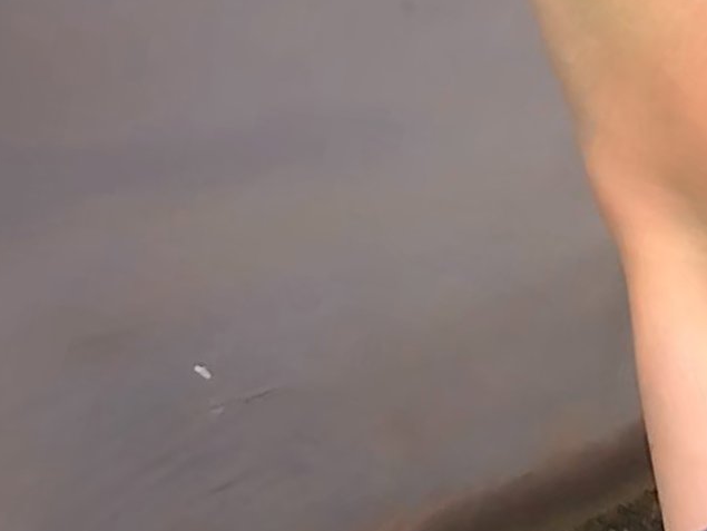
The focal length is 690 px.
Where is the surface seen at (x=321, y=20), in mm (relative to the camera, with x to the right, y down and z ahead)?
(-16, -127, 347)

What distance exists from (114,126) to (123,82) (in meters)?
0.026

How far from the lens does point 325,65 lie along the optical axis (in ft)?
1.201

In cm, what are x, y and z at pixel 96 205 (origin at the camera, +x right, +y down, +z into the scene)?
(-13.6, -3.4, 37.8)

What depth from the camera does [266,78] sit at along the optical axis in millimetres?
361

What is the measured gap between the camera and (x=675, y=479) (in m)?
0.182

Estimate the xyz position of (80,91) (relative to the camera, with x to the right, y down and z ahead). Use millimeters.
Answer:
(-126, -82, 326)

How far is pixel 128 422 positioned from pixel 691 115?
0.492 metres

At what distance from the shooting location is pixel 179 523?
0.754 meters

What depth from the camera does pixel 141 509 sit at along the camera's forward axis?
689 millimetres

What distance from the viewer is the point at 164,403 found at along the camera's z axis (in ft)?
1.841

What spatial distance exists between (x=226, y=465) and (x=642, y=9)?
0.615m

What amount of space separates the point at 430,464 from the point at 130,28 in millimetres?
711

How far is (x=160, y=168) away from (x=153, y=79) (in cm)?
5.6

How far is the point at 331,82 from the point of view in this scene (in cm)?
37.5

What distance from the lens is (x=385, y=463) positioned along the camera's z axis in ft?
2.849

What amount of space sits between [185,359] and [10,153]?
9.14 inches

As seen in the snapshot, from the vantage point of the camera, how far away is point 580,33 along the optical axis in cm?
18.6
